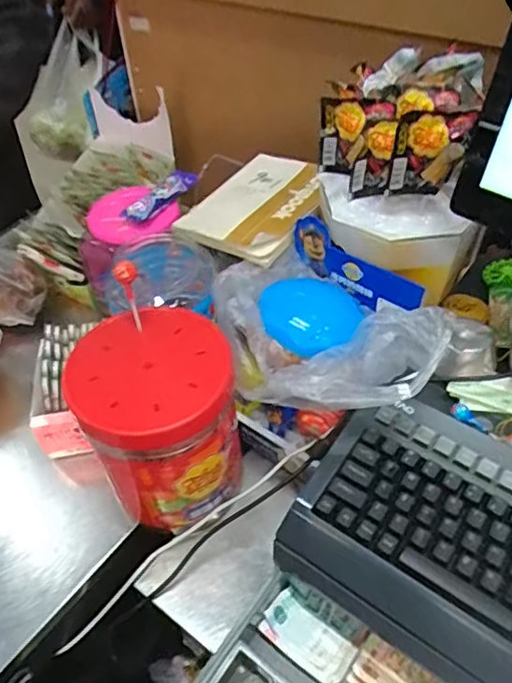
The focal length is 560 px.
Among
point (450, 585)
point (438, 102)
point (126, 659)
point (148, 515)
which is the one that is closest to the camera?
point (450, 585)

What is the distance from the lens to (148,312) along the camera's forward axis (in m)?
0.54

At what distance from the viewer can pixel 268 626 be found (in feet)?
1.58

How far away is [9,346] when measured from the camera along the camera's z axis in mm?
827

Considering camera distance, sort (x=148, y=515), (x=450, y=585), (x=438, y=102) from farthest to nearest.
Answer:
(x=148, y=515) → (x=438, y=102) → (x=450, y=585)

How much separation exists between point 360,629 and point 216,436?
0.689ft

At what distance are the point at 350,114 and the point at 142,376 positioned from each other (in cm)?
30.7

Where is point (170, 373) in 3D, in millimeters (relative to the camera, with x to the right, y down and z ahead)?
(-77, 29, 496)

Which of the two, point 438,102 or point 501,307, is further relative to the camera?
point 501,307

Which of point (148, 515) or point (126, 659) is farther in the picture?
point (126, 659)

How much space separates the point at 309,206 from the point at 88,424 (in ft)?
1.24

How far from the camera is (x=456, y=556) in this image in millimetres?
434

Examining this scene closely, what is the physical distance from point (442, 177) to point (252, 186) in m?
0.27

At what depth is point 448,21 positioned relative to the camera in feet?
2.05

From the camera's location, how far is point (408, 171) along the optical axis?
522 millimetres

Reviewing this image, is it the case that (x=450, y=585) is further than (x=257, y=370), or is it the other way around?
(x=257, y=370)

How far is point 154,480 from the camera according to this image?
19.69 inches

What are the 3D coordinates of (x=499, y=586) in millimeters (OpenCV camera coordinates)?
(183, 184, 419)

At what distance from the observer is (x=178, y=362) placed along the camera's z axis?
1.640 ft

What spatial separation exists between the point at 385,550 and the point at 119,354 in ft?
0.94

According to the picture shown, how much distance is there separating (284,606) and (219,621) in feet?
0.28

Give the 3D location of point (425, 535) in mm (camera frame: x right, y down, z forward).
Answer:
(136, 155, 445)

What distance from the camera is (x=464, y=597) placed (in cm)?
42.1
